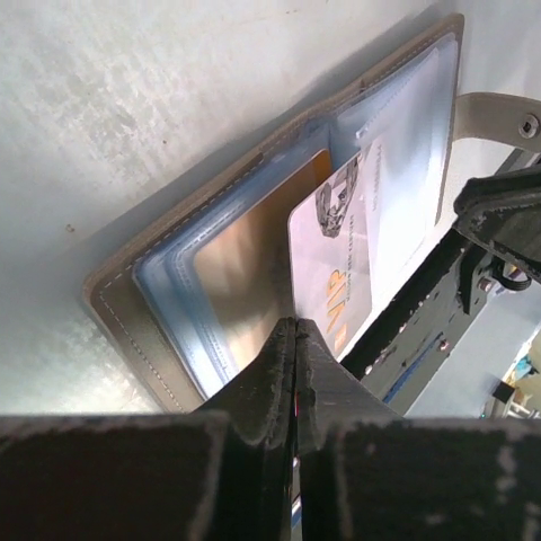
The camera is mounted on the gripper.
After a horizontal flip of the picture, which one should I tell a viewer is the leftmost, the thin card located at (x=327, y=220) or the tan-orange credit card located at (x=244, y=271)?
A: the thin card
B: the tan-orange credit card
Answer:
A: the thin card
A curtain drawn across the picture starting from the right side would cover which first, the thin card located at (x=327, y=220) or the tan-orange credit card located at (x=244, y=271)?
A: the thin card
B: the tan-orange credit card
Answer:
A: the thin card
